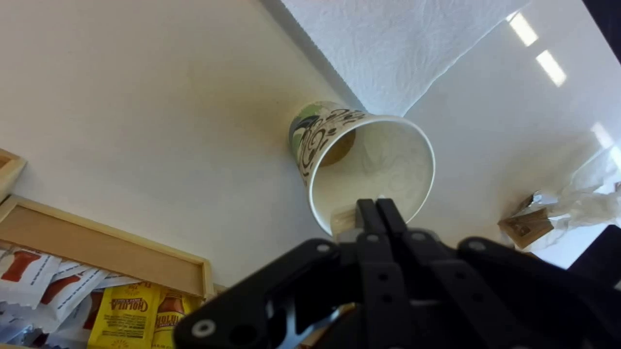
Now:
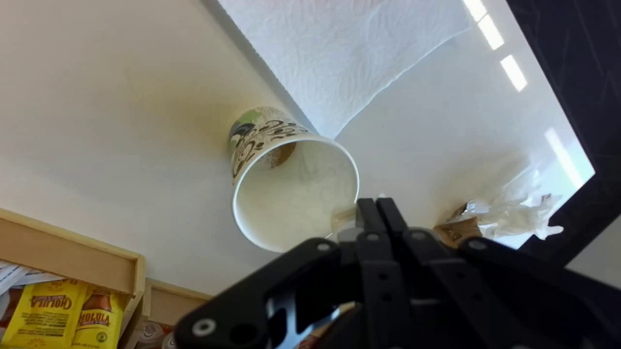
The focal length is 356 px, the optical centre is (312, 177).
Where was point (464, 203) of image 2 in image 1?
[530, 195]
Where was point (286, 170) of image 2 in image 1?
[347, 164]
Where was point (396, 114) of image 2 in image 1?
[454, 101]
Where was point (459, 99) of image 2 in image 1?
[520, 81]
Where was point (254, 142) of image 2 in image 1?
[324, 130]
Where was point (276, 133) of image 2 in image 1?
[347, 118]
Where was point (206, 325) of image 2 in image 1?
on the gripper
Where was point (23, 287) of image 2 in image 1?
[103, 290]
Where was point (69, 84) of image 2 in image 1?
[139, 90]
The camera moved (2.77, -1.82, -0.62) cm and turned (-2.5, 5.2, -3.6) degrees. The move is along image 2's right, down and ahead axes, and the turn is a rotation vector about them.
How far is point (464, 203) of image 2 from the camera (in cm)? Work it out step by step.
Same point in image 1: (530, 195)
Lens distortion: small
With the camera's turn undone = (530, 195) rotated by (2.5, -5.2, 3.6) degrees = (486, 191)
Parallax in x = 486 - 464 = 22 px
Pixels from centre = 486 - 312 = 174 px
Depth = (focal length × move right - pixels from centre × move ahead) / parallax = (356 × 2.77 - 174 × (-0.62)) / 22 = (986.12 - (-107.88)) / 22 = 1094 / 22 = 49.7 cm
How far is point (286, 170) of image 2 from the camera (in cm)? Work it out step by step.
Same point in image 1: (347, 164)
Lens distortion: small
With the camera's turn undone = (347, 164) rotated by (2.5, -5.2, 3.6) degrees = (316, 150)
Parallax in x = 316 - 286 = 30 px
Pixels from centre = 316 - 312 = 4 px
Depth = (focal length × move right - pixels from centre × move ahead) / parallax = (356 × 2.77 - 4 × (-0.62)) / 30 = (986.12 - (-2.48)) / 30 = 988.6 / 30 = 33.0 cm
